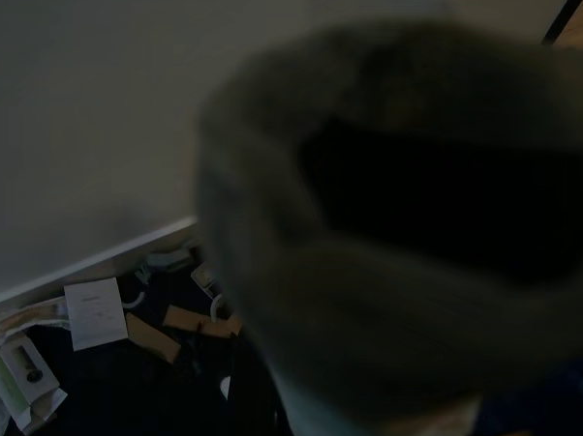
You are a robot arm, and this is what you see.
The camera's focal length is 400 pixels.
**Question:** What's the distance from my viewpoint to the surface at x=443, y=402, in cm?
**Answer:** Roughly 7.6cm

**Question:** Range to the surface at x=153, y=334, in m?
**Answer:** Roughly 0.713m

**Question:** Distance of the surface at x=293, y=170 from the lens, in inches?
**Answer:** Roughly 3.7in

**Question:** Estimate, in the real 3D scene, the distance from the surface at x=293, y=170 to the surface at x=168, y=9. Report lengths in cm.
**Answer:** Roughly 35.6cm

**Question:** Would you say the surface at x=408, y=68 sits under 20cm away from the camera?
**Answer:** Yes

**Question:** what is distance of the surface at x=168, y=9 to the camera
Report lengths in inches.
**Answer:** Roughly 14.7in

